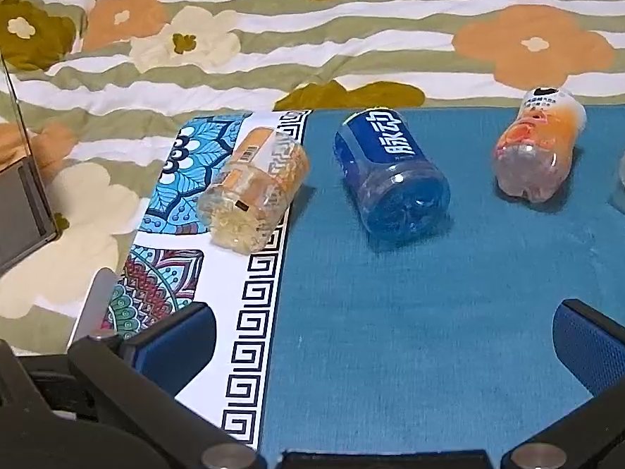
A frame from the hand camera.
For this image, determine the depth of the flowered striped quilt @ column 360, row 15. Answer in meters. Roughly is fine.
0.99 m

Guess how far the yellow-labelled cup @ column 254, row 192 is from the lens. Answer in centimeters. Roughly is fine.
36 cm

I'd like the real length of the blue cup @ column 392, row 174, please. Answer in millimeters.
104 mm

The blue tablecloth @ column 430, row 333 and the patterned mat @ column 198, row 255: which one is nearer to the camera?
the blue tablecloth

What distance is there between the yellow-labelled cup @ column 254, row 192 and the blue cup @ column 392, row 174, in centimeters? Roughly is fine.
10 cm

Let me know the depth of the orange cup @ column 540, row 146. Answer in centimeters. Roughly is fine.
37 cm

